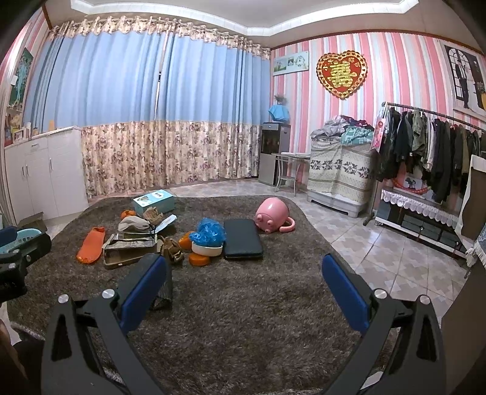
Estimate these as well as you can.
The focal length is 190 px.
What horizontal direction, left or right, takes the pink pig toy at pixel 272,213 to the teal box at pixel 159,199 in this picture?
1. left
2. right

1.

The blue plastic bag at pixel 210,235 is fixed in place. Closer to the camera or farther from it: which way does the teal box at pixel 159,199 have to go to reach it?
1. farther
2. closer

2.

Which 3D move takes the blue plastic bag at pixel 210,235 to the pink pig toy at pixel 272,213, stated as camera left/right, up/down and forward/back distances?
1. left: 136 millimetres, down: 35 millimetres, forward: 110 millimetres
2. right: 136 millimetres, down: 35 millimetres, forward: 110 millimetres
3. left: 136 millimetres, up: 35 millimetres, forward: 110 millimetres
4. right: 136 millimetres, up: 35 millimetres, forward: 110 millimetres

4.

